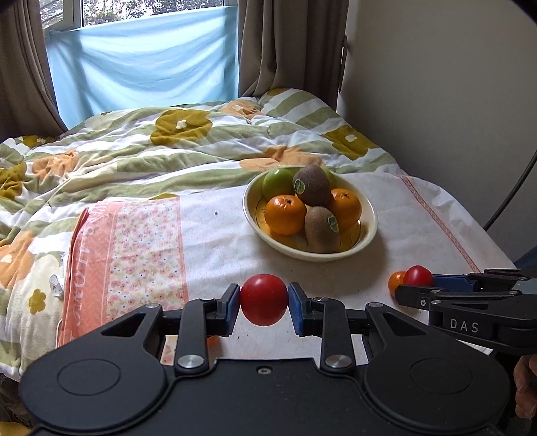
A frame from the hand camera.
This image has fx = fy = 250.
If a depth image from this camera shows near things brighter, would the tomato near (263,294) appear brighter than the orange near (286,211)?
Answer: yes
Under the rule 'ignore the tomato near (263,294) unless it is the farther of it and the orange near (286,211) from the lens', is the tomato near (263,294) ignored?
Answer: yes
